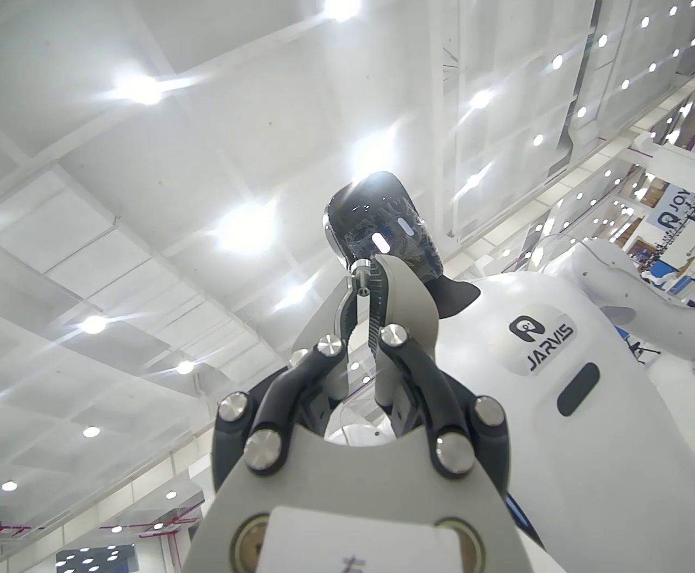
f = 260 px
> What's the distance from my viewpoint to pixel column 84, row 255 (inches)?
139.6 inches or so.
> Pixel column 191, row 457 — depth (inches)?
187.2 inches or so.
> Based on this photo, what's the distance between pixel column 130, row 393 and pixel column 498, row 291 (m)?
Around 6.210 metres, point to point.
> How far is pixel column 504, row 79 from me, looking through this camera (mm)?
Approximately 4176 millimetres.
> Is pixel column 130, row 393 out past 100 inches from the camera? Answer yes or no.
yes
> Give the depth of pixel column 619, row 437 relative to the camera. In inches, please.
Roughly 9.8 inches from the viewpoint.
